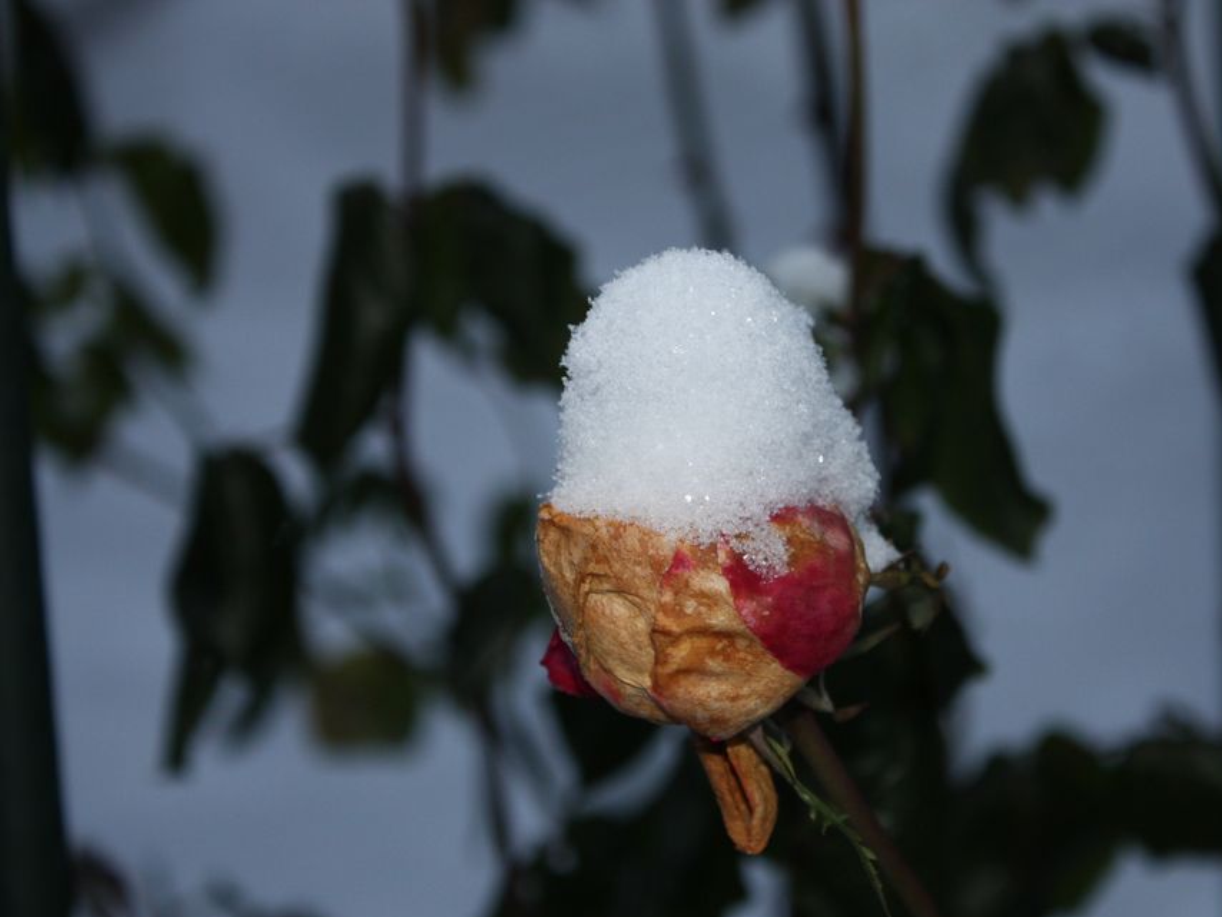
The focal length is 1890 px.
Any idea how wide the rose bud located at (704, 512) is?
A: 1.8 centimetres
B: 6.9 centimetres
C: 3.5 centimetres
C
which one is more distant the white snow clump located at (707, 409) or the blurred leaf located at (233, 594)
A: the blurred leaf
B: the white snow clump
A
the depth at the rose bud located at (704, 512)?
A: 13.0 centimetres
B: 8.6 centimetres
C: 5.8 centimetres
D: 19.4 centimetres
D
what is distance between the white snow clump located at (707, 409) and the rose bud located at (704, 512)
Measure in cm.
1.3 centimetres.
